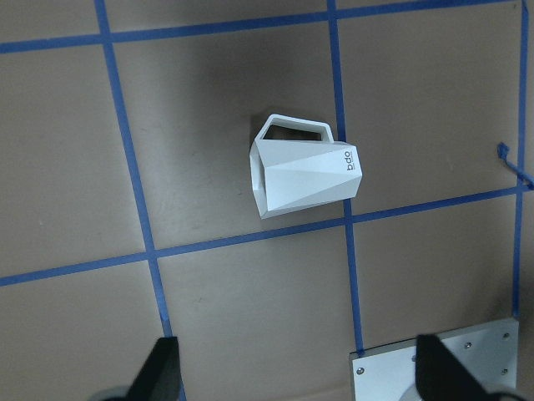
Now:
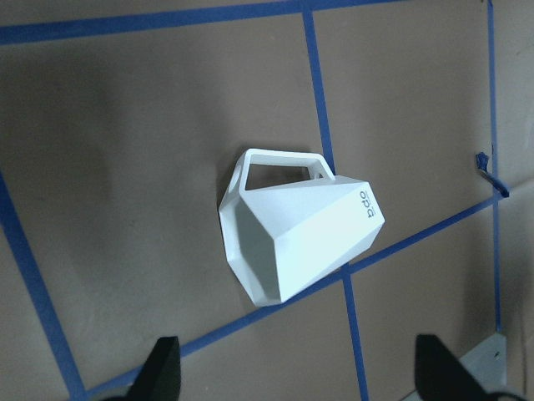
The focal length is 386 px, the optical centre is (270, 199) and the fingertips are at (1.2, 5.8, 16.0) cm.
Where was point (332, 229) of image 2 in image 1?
[313, 171]
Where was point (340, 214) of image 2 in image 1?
[322, 163]
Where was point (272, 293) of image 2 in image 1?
[265, 207]
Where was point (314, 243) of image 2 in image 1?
[296, 177]
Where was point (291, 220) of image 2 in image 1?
[282, 159]
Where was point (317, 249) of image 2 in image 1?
[298, 182]
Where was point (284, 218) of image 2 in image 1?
[278, 157]
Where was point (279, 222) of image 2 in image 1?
[273, 159]
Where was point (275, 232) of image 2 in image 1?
[267, 164]
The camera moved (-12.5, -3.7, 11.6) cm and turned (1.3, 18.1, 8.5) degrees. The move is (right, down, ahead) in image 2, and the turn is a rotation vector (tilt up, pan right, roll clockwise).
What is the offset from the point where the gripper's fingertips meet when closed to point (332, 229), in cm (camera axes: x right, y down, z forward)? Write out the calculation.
Match in image 1: (313, 171)
Lens distortion: small
Corrected for the turn = (313, 171) rotated by (-1.3, -18.1, -8.5) degrees = (186, 183)
Shift in x = 186 − 332 = -146 px
Pixels from centre = 186 − 270 = -84 px
Depth = (focal length × move right − pixels from centre × move ahead) / shift = (386 × (-12.5) − (-84) × 11.6) / (-146) = (-4825 − (-974.4)) / (-146) = -3850.6 / (-146) = 26.4 cm
Right of the camera = (x − centre x) × depth / focal length = (332 − 270) × 26.4 / 386 = 4.2 cm
Down from the camera = (y − centre y) × depth / focal length = (229 − 199) × 26.4 / 386 = 2.1 cm
From the fingertips = (right, down, depth) − fingertips = (4.2, 2.1, 26.4) − (1.2, 5.8, 16.0) = (3.0, -3.7, 10.4) cm
If I closed now, would that point be between the fingertips? no
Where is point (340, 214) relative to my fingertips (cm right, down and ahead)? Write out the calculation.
Match in image 1: (322, 163)
Lens distortion: small
Corrected for the turn = (322, 163) rotated by (-1.3, -18.1, -8.5) degrees = (194, 173)
Shift in x = 194 − 340 = -146 px
Pixels from centre = 194 − 270 = -76 px
Depth = (focal length × move right − pixels from centre × move ahead) / shift = (386 × (-12.5) − (-76) × 11.6) / (-146) = (-4825 − (-881.6)) / (-146) = -3943.4 / (-146) = 27.0 cm
Right of the camera = (x − centre x) × depth / focal length = (340 − 270) × 27.0 / 386 = 4.9 cm
Down from the camera = (y − centre y) × depth / focal length = (214 − 199) × 27.0 / 386 = 1.0 cm
From the fingertips = (right, down, depth) − fingertips = (4.9, 1.0, 27.0) − (1.2, 5.8, 16.0) = (3.7, -4.8, 11.0) cm
If I closed now, would that point be between the fingertips? no
